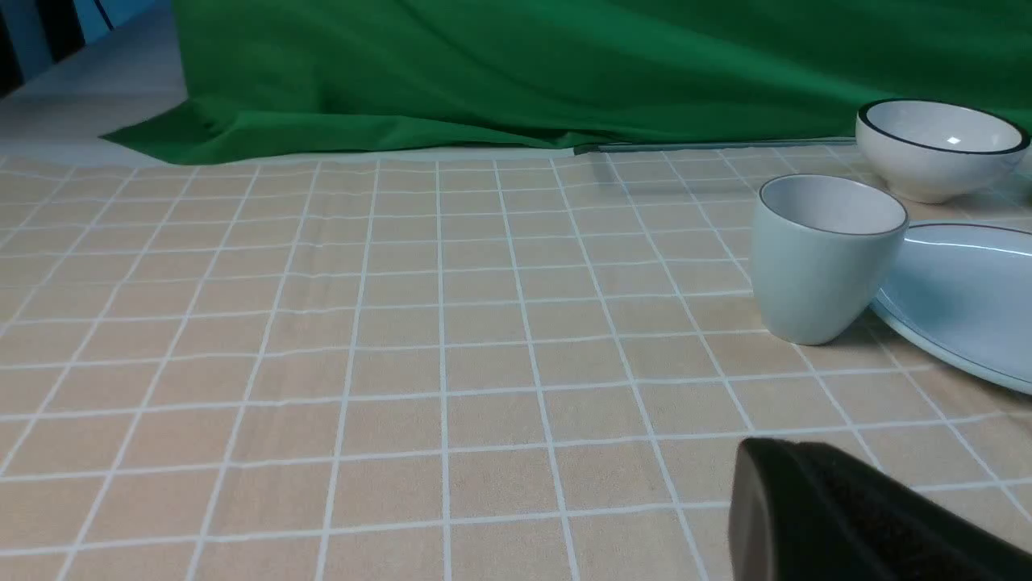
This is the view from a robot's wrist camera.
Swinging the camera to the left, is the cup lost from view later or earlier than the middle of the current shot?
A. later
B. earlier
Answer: B. earlier
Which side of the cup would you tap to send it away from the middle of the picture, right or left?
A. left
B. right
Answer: A. left
